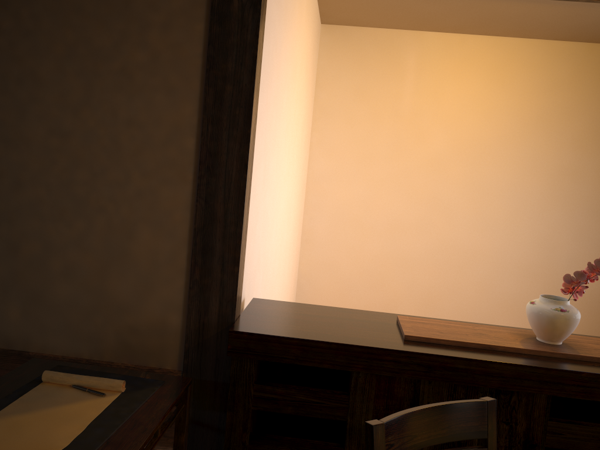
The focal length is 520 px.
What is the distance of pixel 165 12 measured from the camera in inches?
74.3

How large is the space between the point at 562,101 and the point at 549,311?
3939 millimetres

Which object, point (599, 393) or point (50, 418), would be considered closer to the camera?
point (50, 418)

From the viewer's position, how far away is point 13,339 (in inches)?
79.6

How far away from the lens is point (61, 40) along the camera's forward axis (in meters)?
1.93

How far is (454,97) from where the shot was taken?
5238 mm

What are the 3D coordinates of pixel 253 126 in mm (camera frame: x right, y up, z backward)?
(-172, 307, -1916)

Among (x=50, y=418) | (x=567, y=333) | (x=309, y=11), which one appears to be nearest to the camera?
(x=50, y=418)

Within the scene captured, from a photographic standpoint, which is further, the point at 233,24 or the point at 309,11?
the point at 309,11

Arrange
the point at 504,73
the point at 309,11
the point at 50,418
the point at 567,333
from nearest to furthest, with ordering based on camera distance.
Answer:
the point at 50,418 < the point at 567,333 < the point at 309,11 < the point at 504,73

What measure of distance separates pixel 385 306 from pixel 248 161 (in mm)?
3900

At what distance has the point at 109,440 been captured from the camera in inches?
55.4

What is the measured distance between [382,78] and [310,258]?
1994 millimetres

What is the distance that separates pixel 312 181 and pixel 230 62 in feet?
11.7

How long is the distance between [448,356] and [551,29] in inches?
163

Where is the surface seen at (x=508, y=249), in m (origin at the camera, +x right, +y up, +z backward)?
(2.13, -0.41, -5.29)

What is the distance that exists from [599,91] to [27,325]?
17.5 ft

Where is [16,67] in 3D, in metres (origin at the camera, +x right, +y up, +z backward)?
(-1.06, 0.53, -1.95)

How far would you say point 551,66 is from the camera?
5.14 metres

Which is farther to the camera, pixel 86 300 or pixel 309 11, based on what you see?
pixel 309 11

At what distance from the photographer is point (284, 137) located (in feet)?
10.4

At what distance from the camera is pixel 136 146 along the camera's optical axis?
76.0 inches

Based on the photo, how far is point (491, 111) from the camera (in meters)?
5.22
